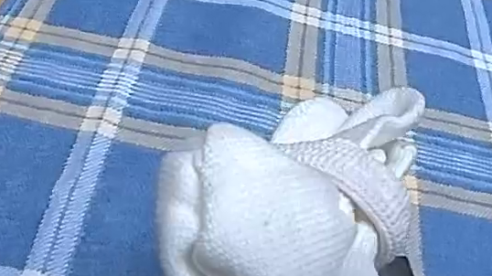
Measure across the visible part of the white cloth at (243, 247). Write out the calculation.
Real size ≈ 4.0 cm
Endpoints: (157, 240), (387, 261)
Apparent size = sqrt((387 - 157)^2 + (261 - 240)^2) = 231 px
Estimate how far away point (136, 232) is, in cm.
15.7
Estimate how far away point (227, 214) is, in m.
0.085
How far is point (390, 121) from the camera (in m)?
0.134
